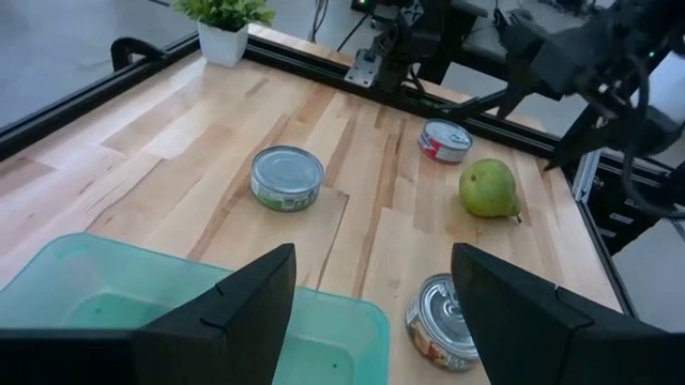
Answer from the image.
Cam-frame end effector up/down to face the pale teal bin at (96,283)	down
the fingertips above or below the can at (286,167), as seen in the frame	below
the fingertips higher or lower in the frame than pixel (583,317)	higher
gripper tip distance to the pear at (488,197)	0.39 metres
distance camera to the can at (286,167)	0.41 metres
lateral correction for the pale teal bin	0.22 metres to the left
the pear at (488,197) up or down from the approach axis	down
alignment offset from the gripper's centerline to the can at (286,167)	0.08 metres to the left, 0.05 metres down
